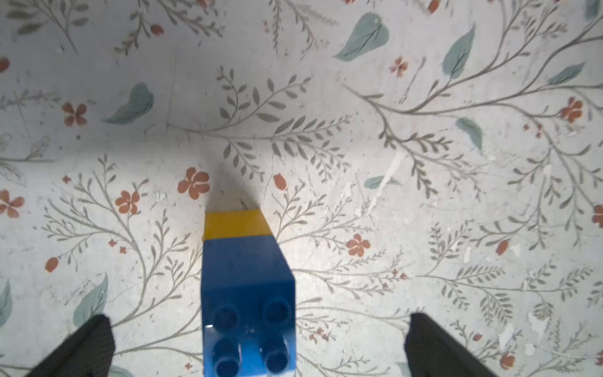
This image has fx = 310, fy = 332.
Q1. For my depth test, please say which of the surface at <549, 129> and the surface at <197, 105> is the farther object.
A1. The surface at <549, 129>.

Q2. Say the depth of the surface at <61, 146>.
A2. 14 centimetres.

Q3. Please estimate how far the surface at <248, 39> lies from the surface at <533, 167>.
A3. 20 centimetres.

